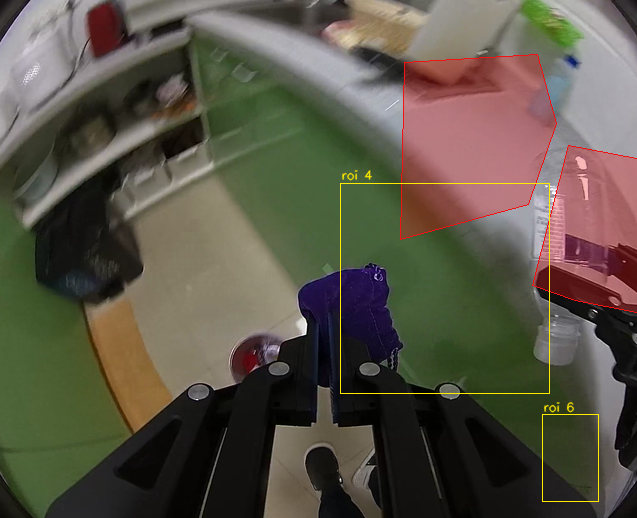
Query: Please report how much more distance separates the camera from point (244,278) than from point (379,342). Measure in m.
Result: The gap is 0.859 meters.
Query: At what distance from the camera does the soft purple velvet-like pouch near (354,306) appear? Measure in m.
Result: Approximately 0.134 meters.
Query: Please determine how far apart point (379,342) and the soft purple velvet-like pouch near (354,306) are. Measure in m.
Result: Looks like 0.024 meters.
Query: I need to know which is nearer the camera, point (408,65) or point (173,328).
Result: I'd say point (408,65).
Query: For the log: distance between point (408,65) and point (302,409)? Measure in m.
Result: 0.372 meters
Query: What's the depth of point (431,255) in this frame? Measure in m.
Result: It's about 0.275 meters away.
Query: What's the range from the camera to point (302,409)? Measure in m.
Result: 0.066 meters from the camera.
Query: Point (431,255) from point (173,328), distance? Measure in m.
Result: Looks like 0.952 meters.
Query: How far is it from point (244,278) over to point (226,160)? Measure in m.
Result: It's about 0.469 meters.
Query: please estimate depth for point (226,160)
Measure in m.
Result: Point (226,160) sits about 0.887 meters away.
